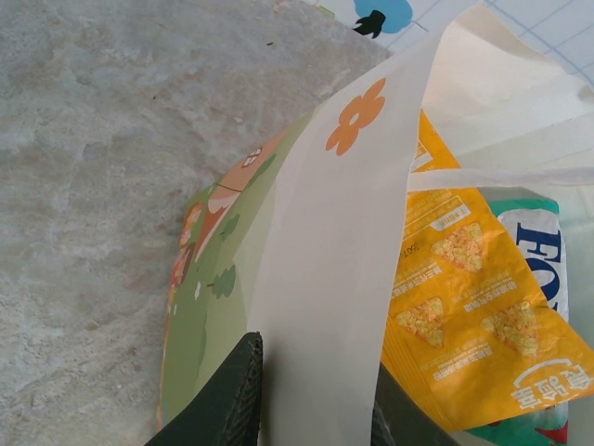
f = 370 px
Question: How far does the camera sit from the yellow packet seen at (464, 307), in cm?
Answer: 14.6 centimetres

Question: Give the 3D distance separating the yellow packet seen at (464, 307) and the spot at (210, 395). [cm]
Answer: 11.8 centimetres

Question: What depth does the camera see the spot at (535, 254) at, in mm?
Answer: 178 millimetres

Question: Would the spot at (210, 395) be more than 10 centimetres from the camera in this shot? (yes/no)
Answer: no

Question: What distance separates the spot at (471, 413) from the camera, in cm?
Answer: 14.0 centimetres

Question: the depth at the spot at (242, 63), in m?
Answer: 0.396 metres

